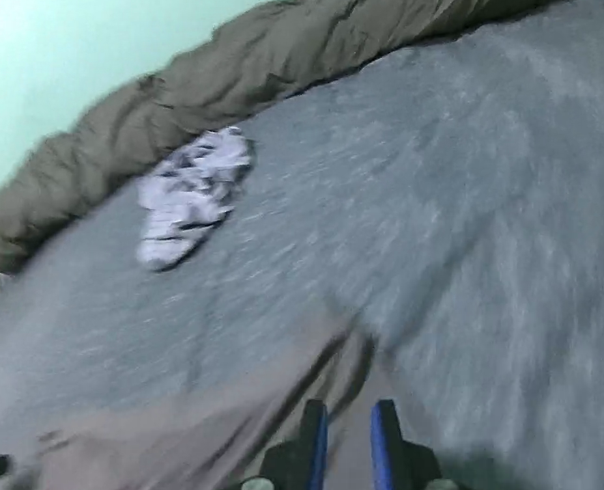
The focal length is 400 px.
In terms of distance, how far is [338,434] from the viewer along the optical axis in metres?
0.20

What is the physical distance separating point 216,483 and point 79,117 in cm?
106.9

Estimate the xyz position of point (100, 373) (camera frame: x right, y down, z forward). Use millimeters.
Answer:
(-215, 124, 368)

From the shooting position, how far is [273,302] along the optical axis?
1.012 feet

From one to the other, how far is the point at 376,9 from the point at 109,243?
60.9cm

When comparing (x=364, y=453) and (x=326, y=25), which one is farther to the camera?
(x=326, y=25)

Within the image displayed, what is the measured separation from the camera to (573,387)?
149 millimetres

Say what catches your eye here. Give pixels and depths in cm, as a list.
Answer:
- bed cover (577, 256): 19.8 cm
- checked garment (193, 204): 48.7 cm
- duvet (349, 15): 63.6 cm

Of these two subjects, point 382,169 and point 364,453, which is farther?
point 382,169

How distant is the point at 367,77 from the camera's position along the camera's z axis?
629mm

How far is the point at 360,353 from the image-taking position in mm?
217

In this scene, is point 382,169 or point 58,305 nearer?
point 382,169

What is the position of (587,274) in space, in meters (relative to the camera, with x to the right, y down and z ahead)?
(0.160, 0.011, 0.186)

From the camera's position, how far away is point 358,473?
0.17 metres

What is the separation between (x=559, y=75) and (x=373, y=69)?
1.090ft

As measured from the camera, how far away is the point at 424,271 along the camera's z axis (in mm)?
253

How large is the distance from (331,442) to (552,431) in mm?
114

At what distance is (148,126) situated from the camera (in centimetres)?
80.7
